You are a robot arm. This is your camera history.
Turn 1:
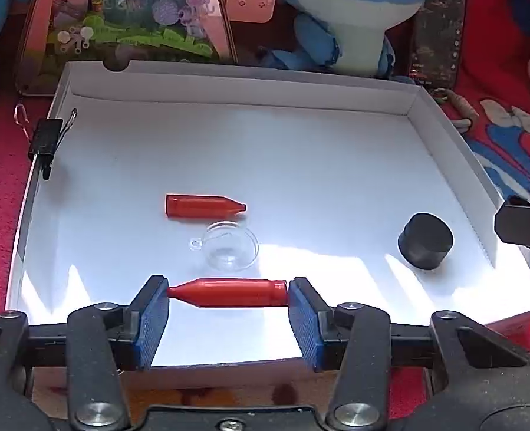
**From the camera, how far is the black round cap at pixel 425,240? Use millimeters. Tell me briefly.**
Roughly 263 mm.

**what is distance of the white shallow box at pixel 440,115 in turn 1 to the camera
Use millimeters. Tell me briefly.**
About 345 mm from the camera.

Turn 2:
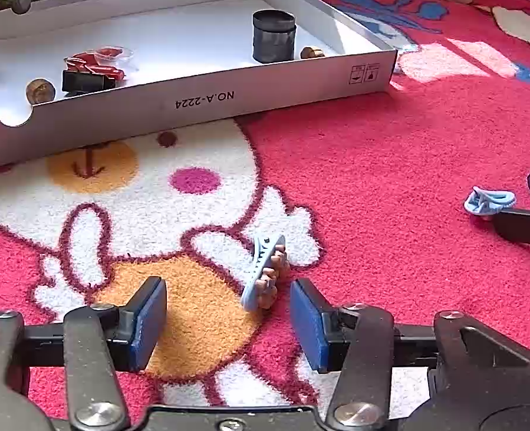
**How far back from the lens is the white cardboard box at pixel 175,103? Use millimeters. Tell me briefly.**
Looks like 248 mm.

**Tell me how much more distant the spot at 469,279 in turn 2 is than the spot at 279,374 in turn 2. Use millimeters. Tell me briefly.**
42 mm more distance.

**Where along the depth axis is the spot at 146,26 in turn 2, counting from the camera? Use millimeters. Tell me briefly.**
That's 375 mm.

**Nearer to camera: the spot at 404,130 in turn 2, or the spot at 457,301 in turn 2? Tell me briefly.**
Looks like the spot at 457,301 in turn 2.

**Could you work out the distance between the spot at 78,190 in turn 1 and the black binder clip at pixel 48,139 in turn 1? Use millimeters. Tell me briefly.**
About 37 mm apart.

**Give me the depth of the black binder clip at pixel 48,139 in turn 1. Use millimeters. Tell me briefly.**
Maybe 222 mm.

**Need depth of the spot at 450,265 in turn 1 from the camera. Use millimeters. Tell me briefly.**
Somewhere near 279 mm.

